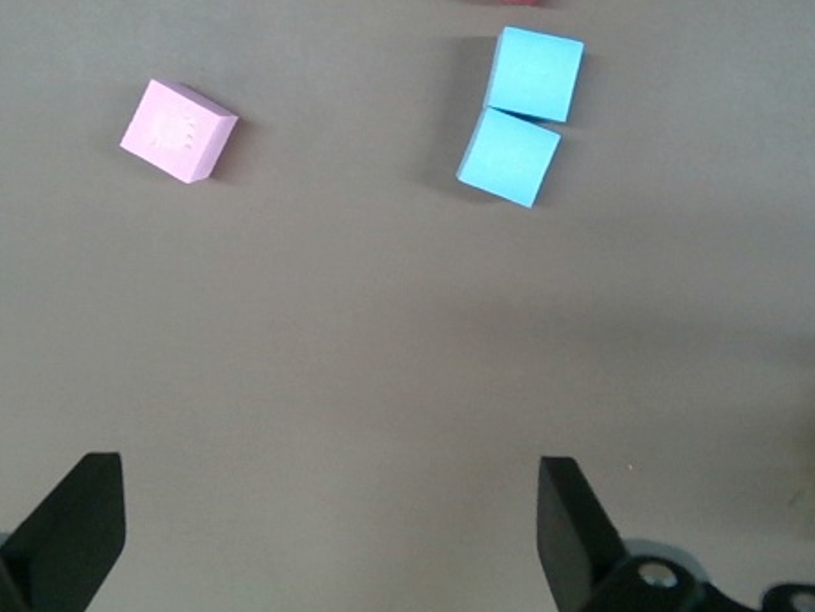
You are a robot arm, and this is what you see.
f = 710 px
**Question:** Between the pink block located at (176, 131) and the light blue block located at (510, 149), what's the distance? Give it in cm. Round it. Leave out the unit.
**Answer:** 26

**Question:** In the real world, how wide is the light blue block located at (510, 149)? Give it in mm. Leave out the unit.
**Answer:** 61

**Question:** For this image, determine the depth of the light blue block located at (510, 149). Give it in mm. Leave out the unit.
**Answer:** 540

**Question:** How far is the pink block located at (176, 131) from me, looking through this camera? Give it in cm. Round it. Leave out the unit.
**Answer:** 55

